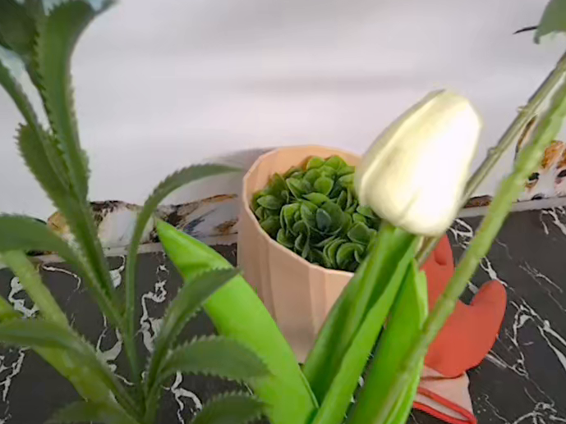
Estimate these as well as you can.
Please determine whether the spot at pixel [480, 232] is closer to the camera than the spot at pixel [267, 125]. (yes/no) yes
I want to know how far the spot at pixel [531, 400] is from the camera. approx. 48.5 cm
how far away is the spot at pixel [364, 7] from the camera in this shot approx. 46.0 cm
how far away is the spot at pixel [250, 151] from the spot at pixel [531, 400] approx. 30.0 cm
